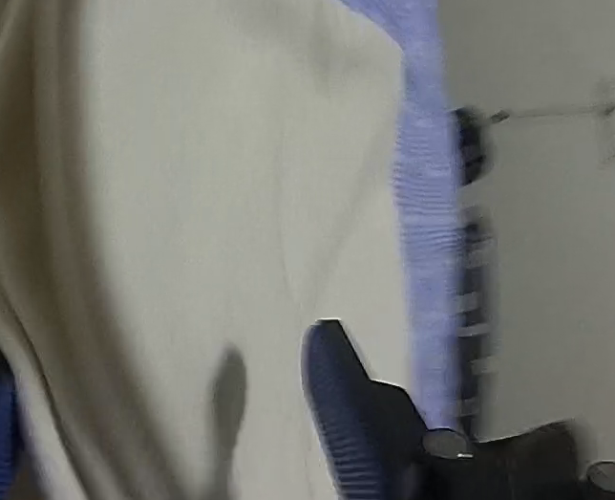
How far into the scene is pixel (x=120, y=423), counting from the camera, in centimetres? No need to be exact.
about 10 cm
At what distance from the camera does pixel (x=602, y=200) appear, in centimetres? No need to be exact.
about 205 cm
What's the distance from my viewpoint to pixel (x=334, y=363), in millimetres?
about 111 mm
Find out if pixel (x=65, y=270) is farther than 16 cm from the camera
nope
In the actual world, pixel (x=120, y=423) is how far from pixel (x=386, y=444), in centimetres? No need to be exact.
about 5 cm
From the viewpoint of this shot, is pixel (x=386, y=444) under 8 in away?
yep
